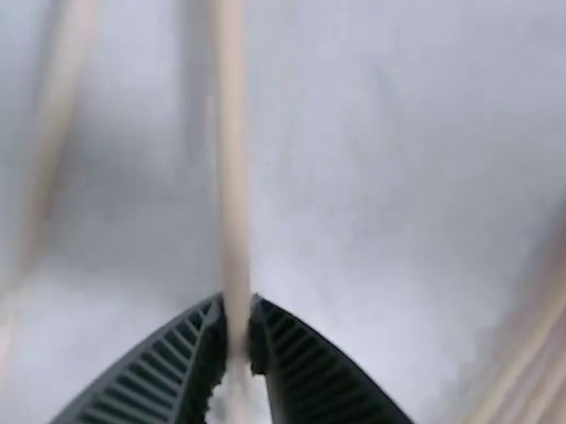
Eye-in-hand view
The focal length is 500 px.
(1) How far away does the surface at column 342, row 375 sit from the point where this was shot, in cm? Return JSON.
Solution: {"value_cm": 10.2}
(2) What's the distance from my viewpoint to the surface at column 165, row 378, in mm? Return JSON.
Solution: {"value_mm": 98}
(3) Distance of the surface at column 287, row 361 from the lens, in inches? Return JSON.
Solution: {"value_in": 4.2}
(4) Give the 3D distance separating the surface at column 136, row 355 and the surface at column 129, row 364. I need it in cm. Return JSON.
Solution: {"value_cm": 0.3}
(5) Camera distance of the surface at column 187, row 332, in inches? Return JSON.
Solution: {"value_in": 4.4}
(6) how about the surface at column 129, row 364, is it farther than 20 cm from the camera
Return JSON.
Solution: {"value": false}
